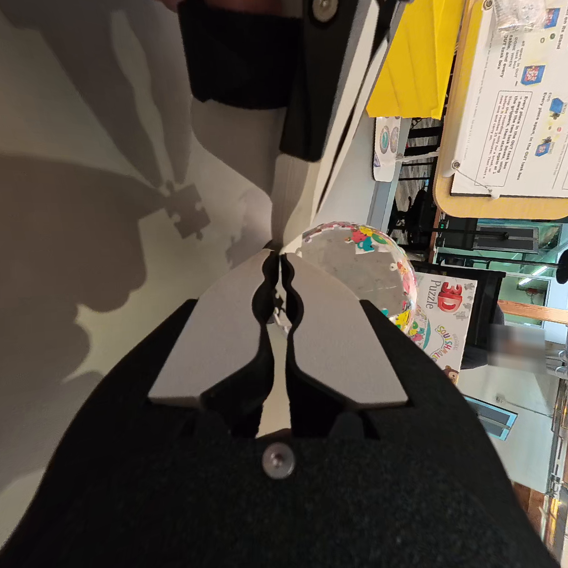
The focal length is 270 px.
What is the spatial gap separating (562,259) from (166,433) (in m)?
4.359

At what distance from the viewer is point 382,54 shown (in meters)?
0.112

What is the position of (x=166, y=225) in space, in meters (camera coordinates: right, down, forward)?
(-0.073, -0.036, 0.164)

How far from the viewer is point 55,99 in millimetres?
110

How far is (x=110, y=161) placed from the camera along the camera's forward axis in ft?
0.429

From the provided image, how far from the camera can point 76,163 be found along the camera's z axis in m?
0.120

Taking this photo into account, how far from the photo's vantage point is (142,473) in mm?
48

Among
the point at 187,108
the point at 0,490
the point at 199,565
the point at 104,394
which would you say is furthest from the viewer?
the point at 187,108

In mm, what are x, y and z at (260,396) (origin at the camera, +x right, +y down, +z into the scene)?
(-7, 31, 73)

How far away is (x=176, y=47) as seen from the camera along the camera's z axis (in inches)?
5.81

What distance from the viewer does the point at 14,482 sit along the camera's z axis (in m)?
0.124

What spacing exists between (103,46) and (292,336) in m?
0.158

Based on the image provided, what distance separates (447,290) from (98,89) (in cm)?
52.2

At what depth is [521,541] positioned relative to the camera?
0.148 feet

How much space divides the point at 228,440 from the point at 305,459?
1.5cm

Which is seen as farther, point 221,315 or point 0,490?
point 0,490

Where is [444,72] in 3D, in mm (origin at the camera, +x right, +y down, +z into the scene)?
(230, -304, 375)

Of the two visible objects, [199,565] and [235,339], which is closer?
[199,565]

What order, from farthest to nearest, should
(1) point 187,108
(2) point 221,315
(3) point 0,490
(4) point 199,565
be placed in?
(1) point 187,108
(3) point 0,490
(2) point 221,315
(4) point 199,565

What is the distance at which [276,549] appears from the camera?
4.1cm

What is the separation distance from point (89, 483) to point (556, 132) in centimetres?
60.7

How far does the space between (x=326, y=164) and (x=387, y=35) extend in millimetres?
61
